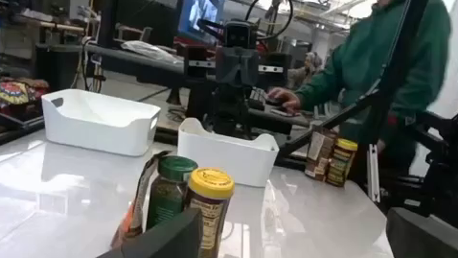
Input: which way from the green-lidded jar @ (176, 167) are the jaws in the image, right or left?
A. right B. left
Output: A.
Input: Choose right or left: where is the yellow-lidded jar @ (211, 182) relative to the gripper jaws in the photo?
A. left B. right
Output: A.
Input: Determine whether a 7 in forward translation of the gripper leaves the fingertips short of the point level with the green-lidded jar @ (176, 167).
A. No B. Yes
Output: B.
